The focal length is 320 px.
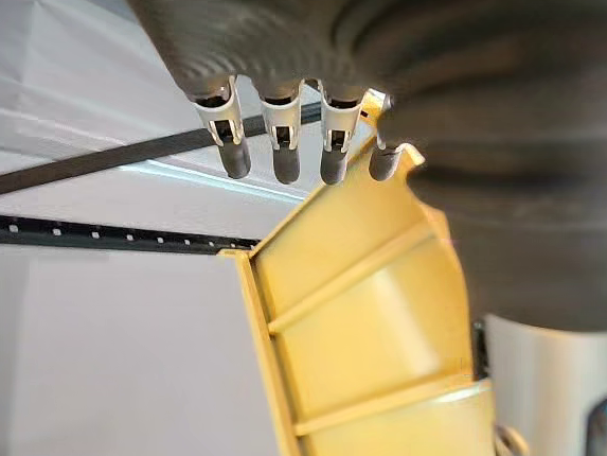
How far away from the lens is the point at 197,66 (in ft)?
0.306

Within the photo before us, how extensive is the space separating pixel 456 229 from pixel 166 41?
0.278 ft

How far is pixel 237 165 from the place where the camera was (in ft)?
0.574

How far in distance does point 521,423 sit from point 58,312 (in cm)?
89.6

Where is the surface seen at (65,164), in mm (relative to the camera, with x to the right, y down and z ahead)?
(-288, -76, 403)

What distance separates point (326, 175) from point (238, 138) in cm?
5.8

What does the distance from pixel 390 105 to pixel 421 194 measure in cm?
2.3

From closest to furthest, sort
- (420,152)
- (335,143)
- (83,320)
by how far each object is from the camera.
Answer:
(420,152)
(335,143)
(83,320)

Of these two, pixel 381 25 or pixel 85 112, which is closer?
pixel 381 25

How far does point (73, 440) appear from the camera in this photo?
640mm

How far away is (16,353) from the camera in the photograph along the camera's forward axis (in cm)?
65.5

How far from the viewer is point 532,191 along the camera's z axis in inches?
2.06

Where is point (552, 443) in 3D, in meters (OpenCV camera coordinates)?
(0.050, 0.044, 0.062)

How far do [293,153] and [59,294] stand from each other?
2.654 feet

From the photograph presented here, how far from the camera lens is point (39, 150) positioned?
87.1 centimetres

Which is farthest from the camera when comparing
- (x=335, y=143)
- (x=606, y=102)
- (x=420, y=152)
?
(x=335, y=143)

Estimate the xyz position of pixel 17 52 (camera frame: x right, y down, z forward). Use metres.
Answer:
(-0.742, -0.455, 0.861)

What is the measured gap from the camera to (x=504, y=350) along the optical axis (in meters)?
0.067

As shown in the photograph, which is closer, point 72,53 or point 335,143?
point 335,143

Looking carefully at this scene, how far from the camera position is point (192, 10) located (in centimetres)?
7.2

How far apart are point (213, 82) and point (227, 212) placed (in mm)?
1067

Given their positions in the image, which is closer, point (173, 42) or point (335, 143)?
point (173, 42)

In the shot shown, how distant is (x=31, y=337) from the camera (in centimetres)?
68.2
